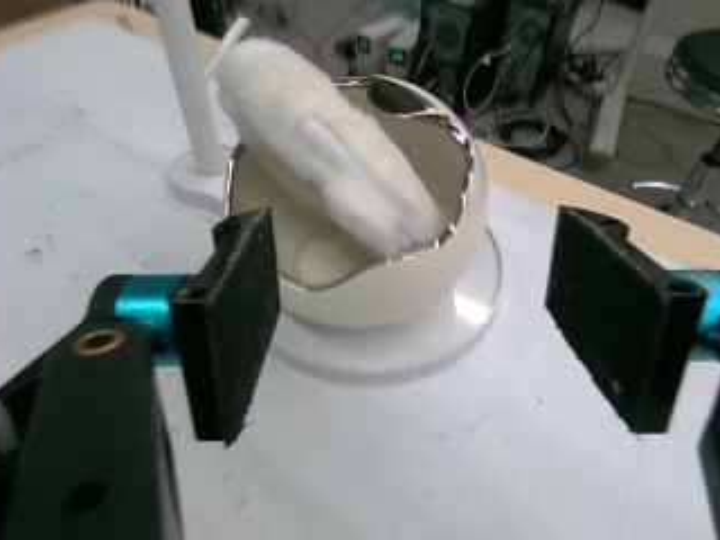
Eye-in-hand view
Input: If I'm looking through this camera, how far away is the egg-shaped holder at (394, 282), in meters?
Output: 0.213
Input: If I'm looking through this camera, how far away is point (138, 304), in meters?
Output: 0.084
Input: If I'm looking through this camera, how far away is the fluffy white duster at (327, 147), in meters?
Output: 0.184
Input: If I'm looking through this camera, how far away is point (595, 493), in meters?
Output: 0.226
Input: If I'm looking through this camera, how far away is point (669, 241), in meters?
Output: 0.348
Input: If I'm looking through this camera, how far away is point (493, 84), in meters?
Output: 1.630
